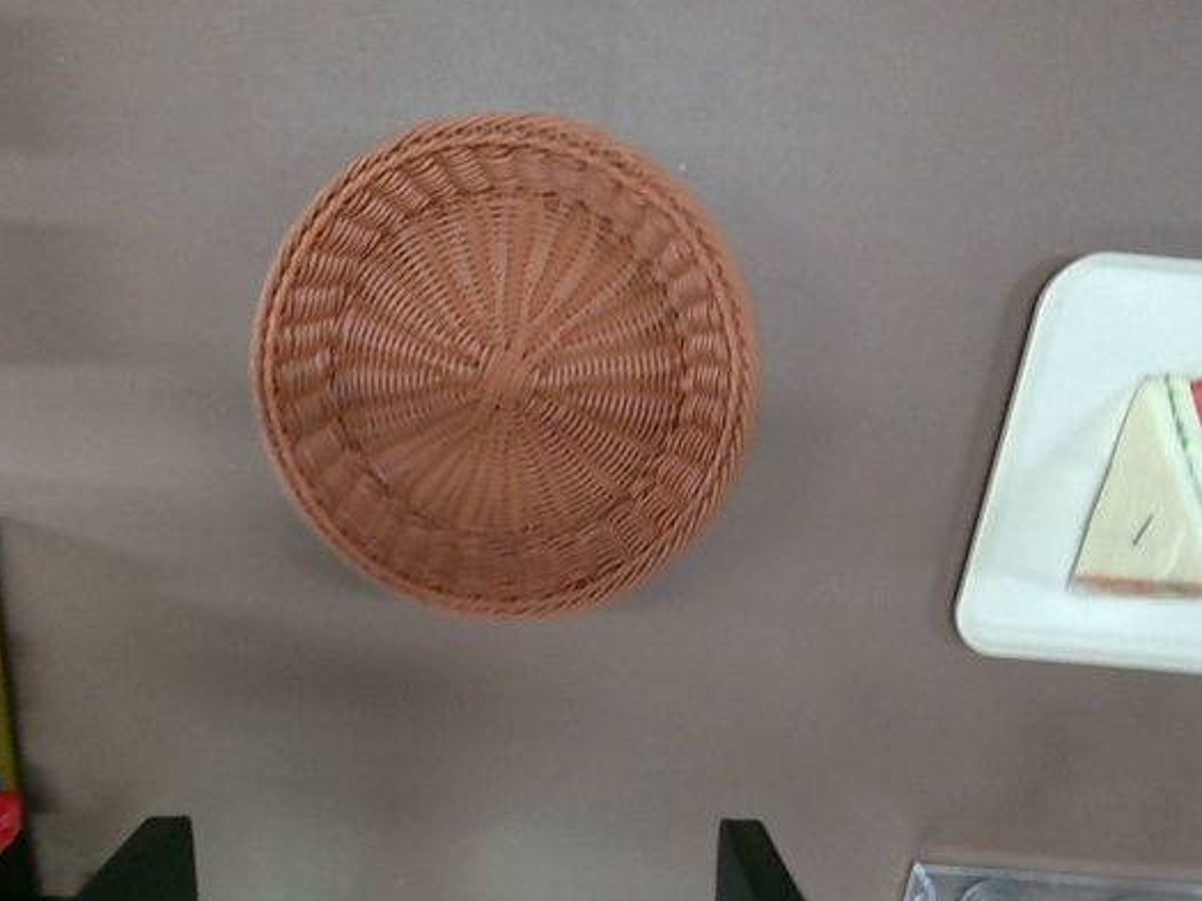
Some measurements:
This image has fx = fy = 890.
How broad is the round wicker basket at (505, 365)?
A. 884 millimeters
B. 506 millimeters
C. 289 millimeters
C.
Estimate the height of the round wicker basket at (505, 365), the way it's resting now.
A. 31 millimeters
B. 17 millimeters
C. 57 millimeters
C.
